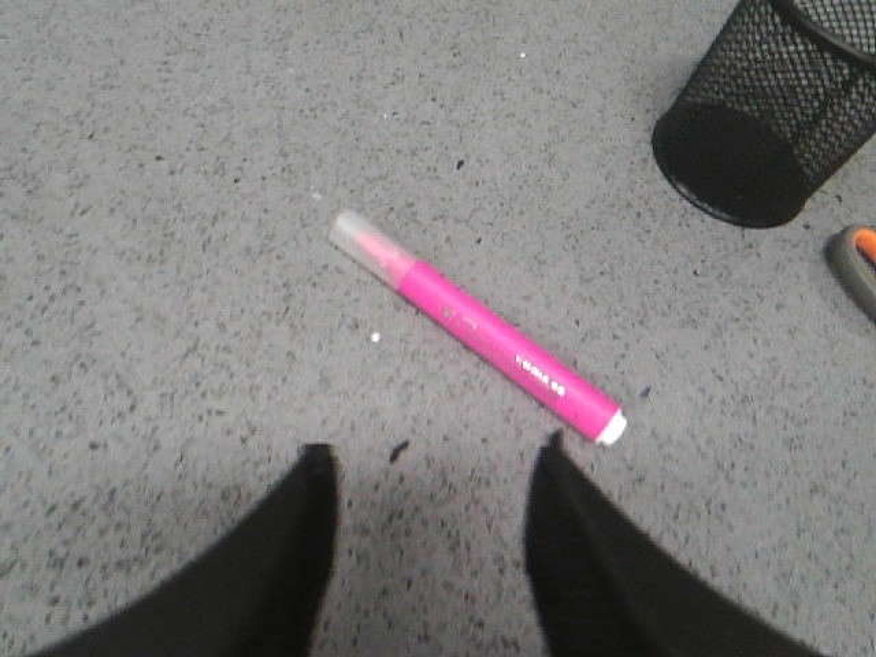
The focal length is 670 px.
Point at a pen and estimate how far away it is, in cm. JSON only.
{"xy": [475, 327], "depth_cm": 24.9}
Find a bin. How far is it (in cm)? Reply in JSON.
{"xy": [763, 115], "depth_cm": 28.6}
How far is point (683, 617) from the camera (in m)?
0.068
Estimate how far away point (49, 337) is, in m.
0.229
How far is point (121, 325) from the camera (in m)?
0.236
